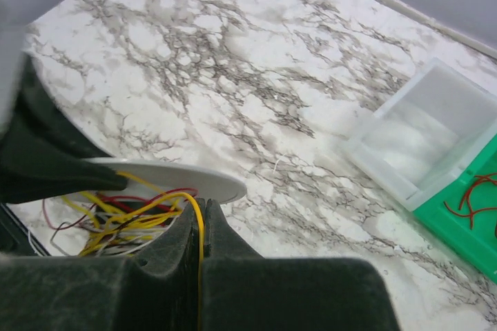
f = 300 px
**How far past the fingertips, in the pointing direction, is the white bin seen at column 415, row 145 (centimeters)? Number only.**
23.2

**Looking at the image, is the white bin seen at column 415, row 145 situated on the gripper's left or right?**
right

